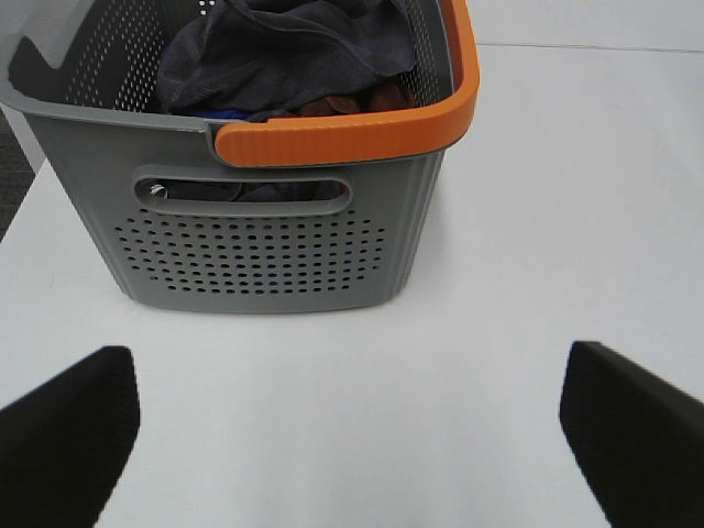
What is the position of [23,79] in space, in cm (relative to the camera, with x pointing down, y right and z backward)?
(-8.7, -17.7, -29.7)

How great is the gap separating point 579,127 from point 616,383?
546 mm

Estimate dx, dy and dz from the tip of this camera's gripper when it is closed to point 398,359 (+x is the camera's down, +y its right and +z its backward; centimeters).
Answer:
(5.5, 3.6, -27.3)

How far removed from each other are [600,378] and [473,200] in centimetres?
41.1

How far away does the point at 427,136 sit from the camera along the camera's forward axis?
0.277 m

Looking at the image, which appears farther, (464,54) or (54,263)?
(54,263)

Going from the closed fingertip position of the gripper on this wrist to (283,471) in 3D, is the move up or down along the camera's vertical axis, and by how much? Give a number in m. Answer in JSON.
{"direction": "down", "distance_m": 0.112}

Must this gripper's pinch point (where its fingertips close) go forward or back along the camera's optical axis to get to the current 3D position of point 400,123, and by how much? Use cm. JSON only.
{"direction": "forward", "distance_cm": 14.7}

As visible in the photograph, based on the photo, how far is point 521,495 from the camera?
337 millimetres

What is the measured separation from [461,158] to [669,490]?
47.7 centimetres

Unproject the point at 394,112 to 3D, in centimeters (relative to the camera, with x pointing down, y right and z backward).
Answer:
(-6.3, 2.2, -27.1)

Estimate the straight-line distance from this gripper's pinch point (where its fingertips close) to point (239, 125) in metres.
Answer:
0.170

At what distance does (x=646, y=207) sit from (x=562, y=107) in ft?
0.522

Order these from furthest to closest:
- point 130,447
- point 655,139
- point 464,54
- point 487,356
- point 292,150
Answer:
point 655,139 > point 487,356 > point 464,54 > point 292,150 > point 130,447

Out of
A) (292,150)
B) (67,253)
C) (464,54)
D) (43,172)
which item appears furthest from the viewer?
(43,172)

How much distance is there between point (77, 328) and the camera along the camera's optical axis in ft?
1.300

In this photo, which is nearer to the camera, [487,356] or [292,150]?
[292,150]

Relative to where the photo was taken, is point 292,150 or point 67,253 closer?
point 292,150

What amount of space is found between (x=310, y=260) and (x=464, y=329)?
0.139m

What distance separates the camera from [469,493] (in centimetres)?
33.6

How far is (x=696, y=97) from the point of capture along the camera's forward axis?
2.094 ft

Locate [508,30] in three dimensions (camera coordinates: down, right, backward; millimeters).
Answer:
(-276, 209, -719)

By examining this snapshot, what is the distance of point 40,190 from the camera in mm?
485

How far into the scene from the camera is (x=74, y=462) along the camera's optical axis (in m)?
0.095

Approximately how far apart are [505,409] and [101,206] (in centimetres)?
29.0

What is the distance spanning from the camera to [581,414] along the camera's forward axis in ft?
0.373

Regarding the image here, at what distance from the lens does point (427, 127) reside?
0.273 m
